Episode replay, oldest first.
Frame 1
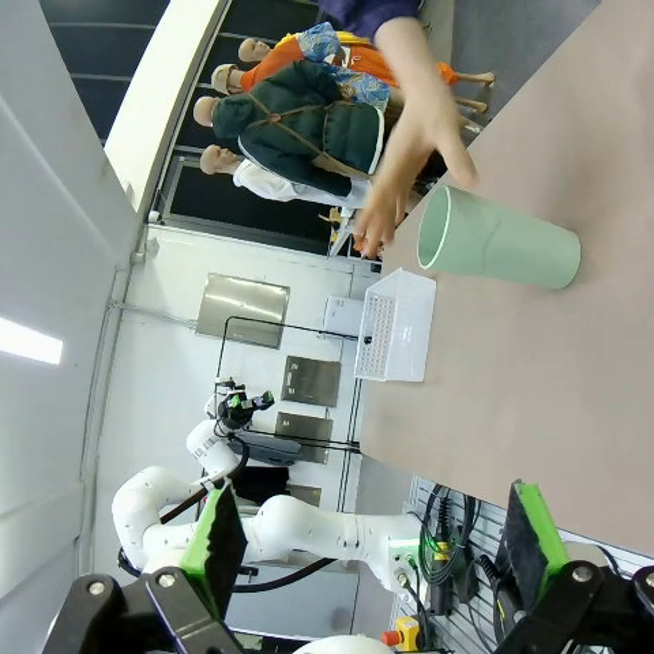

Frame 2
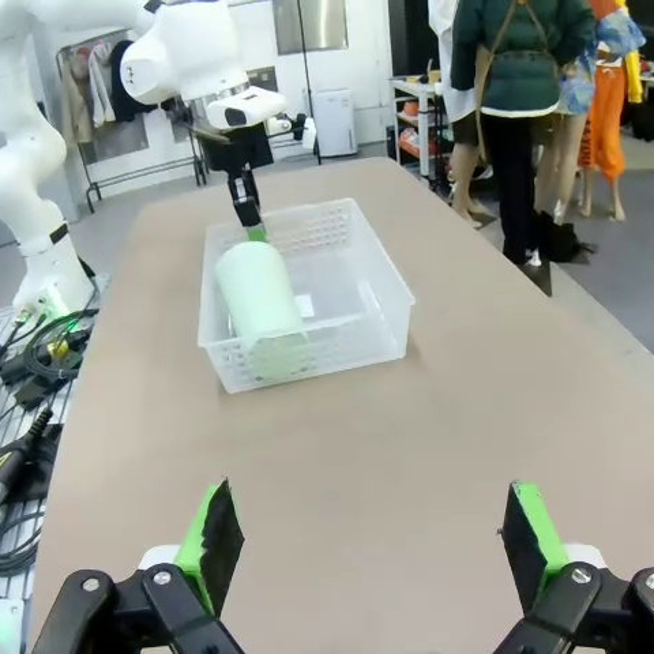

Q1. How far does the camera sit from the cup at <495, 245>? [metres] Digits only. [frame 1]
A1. 0.453

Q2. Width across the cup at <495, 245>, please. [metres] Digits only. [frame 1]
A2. 0.072

